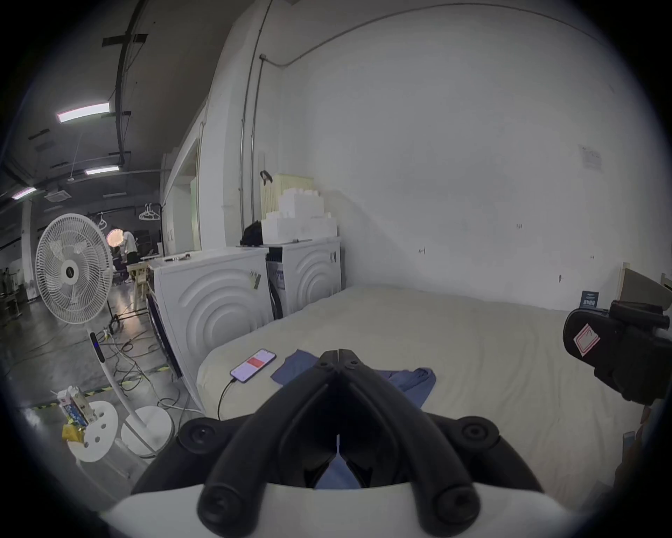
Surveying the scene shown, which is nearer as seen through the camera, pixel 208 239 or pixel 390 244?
pixel 390 244

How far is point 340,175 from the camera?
1522 mm

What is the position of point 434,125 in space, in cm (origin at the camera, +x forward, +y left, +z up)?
(99.9, -65.8, 96.6)

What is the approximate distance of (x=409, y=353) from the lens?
603mm

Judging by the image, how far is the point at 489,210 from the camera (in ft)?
3.064

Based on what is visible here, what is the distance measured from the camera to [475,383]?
0.409 m

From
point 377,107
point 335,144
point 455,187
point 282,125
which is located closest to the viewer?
point 455,187

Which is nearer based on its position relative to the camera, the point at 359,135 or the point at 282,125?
the point at 359,135

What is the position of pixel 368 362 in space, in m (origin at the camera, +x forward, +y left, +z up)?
(0.582, -0.101, -0.294)

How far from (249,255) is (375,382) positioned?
91.9cm

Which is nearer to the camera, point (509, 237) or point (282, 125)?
point (509, 237)

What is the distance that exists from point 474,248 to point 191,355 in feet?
5.226

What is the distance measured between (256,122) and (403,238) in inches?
73.68

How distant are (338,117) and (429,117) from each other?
2.603 ft

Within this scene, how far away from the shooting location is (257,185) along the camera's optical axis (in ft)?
5.806

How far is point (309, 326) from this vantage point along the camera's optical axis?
843 mm

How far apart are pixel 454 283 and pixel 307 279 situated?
94.7 cm

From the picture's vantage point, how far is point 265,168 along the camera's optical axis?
5.938 ft

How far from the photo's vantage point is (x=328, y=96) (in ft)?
4.629

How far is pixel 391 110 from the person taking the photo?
1.137 metres

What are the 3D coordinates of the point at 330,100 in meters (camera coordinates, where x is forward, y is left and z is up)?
(1.407, 0.049, 1.561)

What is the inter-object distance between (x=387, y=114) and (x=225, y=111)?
5.081ft

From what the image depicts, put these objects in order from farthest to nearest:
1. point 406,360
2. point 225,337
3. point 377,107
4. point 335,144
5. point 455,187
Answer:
point 335,144, point 377,107, point 455,187, point 225,337, point 406,360
